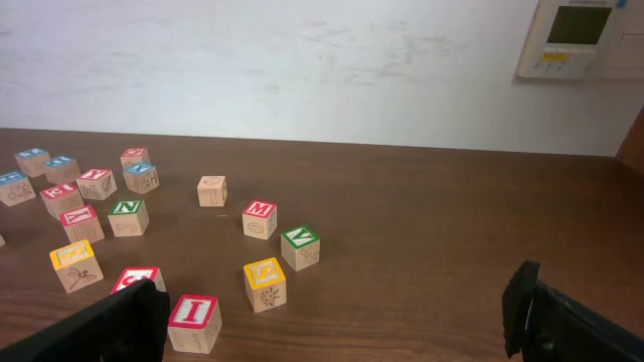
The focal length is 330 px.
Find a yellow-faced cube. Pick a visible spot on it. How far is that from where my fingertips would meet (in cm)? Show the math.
Where the fingertips would meet: pixel (318, 300), depth: about 9.5 cm
Yellow-faced cube: pixel (265, 280), depth: about 28.2 cm
Ahead = object depth - fingertip depth = 28.2 - 9.5 = 18.7 cm
Right of the fingertips: about -4.6 cm
Down from the fingertips: about 5.1 cm
Straight-line distance = sqrt(ahead^2 + right^2 + down^2) = sqrt(18.7^2 + (-4.6)^2 + 5.1^2) = 19.9 cm
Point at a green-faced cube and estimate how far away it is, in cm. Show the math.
Pixel: (300, 240)
Edge pixels: (283, 255), (319, 238)
Apparent size = sqrt((319 - 283)^2 + (255 - 238)^2) = 40 px
Real size: about 4.2 cm
Depth = focal length * real size / apparent size = 330 * 4.2 / 40 = 34.6 cm
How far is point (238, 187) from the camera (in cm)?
46.9
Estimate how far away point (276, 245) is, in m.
0.37
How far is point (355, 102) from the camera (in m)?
0.59
